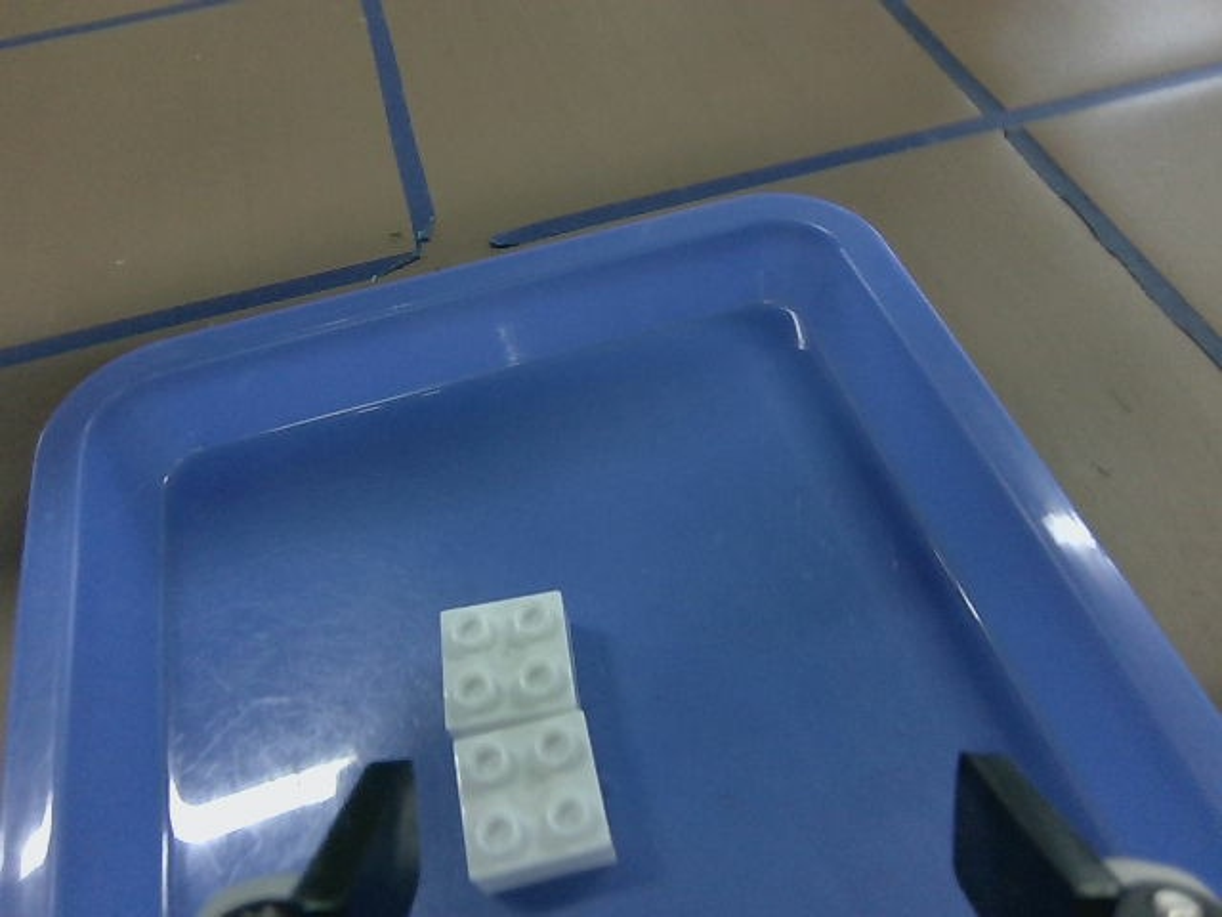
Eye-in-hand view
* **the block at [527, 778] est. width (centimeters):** 3.2
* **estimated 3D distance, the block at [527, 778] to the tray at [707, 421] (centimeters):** 12.6
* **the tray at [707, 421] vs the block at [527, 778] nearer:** block
